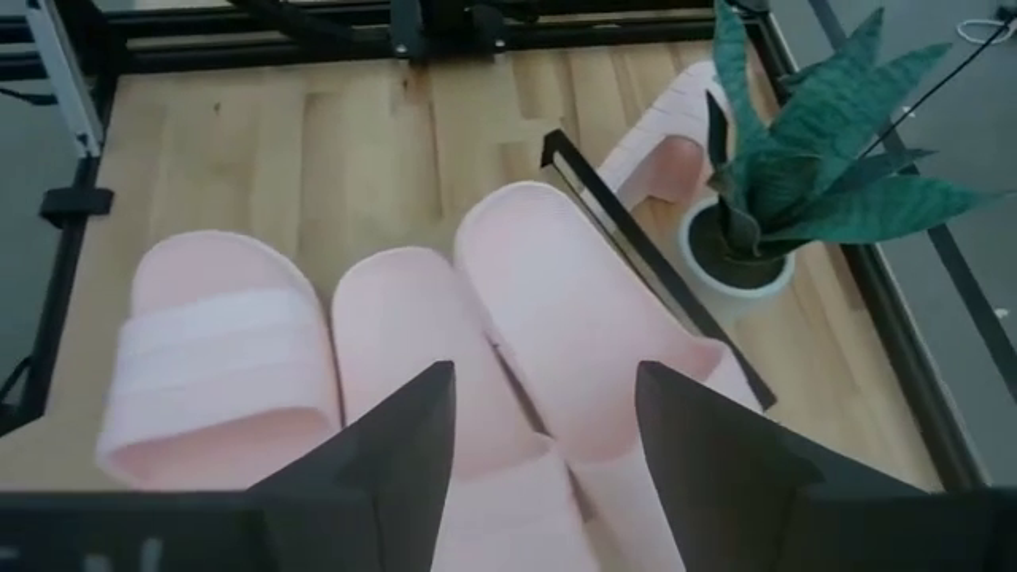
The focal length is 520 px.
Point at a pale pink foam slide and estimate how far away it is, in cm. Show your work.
Pixel: (224, 394)
Edge pixels: (118, 347), (335, 390)
Size in pixels = sqrt((335 - 118)**2 + (390 - 347)**2) = 221 px
True size ~ 10.5 cm
Depth = focal length * true size / size in pixels = 520 * 10.5 / 221 = 24.7 cm
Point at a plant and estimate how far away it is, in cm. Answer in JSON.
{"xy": [806, 193], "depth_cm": 33.4}
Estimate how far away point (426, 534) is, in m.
0.078
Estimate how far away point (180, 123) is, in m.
0.539
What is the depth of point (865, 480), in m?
0.060
